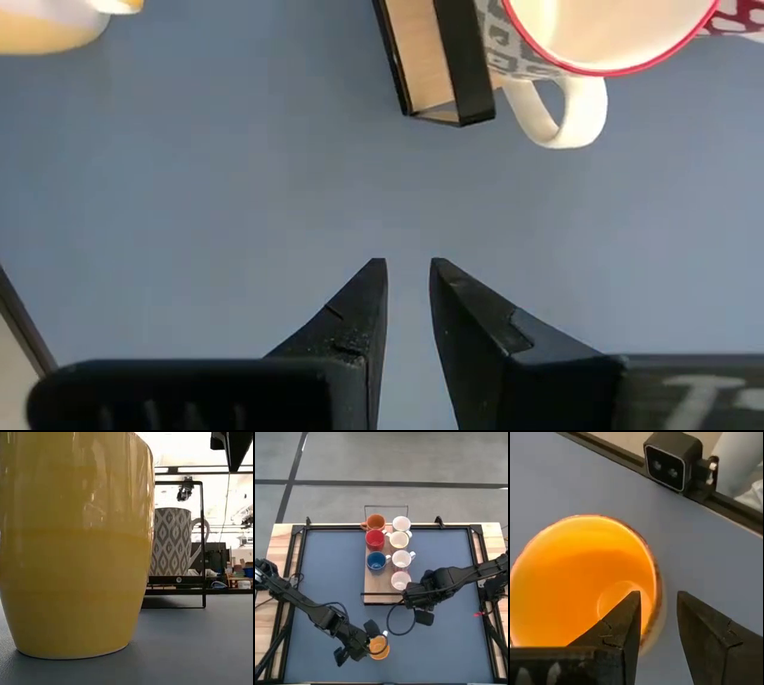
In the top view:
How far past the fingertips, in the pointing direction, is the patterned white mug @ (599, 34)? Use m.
0.051 metres in the pointing direction.
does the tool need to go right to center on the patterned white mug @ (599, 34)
yes
